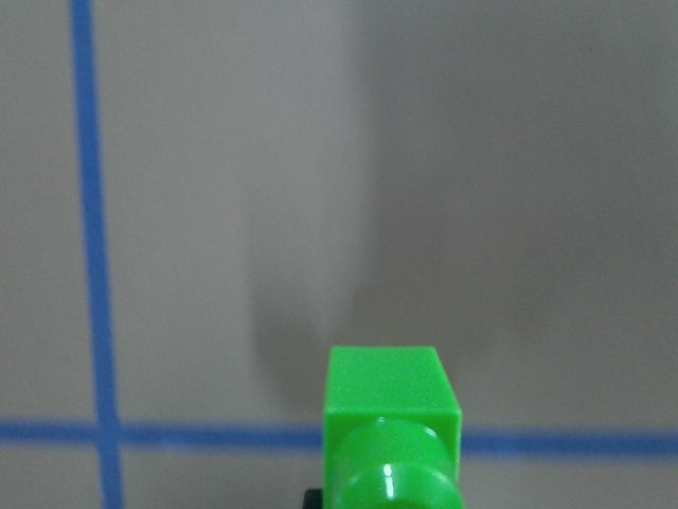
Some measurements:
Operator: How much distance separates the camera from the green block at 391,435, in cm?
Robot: 12.6cm
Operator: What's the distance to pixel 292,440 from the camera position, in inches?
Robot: 8.1in
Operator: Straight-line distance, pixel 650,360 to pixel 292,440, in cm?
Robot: 14.8cm
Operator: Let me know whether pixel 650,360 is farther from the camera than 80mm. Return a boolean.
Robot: true
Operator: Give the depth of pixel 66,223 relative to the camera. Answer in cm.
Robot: 20.7cm
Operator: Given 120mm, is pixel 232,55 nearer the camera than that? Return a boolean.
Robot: false
